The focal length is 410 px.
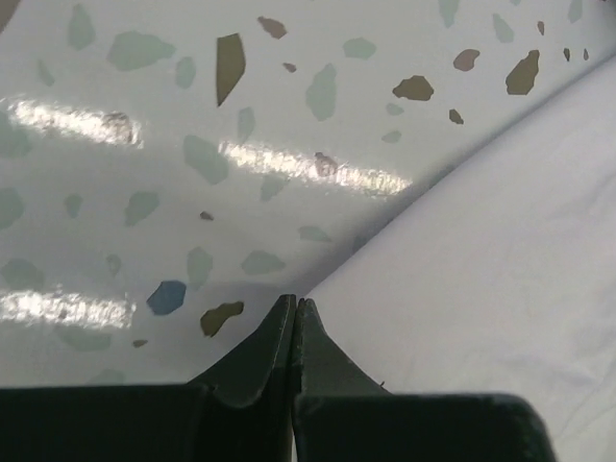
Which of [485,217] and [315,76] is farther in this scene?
[485,217]

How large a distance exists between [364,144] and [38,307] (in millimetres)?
139

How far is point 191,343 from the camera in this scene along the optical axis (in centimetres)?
16.2

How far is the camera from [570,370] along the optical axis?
210 millimetres

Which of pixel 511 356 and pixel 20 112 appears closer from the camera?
pixel 20 112

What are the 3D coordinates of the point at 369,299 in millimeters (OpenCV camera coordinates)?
(27, 30, 177)

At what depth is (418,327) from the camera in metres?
0.184

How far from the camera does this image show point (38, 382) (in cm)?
14.9

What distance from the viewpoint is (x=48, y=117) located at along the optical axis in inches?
5.55

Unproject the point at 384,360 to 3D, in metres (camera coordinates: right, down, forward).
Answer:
(0.035, 0.059, 0.182)

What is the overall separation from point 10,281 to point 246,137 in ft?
0.322

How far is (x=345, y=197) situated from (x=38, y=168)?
0.114m

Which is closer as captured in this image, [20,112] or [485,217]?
[20,112]

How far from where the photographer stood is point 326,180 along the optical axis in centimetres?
16.9

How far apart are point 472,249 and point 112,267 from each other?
15.3 centimetres

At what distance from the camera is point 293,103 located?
0.532 feet

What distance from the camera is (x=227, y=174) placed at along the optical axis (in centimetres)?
15.9

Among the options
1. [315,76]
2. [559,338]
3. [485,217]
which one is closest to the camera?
[315,76]

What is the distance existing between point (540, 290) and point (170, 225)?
17.7cm

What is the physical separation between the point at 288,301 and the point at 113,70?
0.102 meters

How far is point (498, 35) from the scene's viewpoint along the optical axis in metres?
0.182

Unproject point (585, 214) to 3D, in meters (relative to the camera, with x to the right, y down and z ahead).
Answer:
(0.140, -0.008, 0.199)

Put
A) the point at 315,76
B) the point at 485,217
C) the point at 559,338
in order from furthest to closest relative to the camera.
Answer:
the point at 559,338
the point at 485,217
the point at 315,76
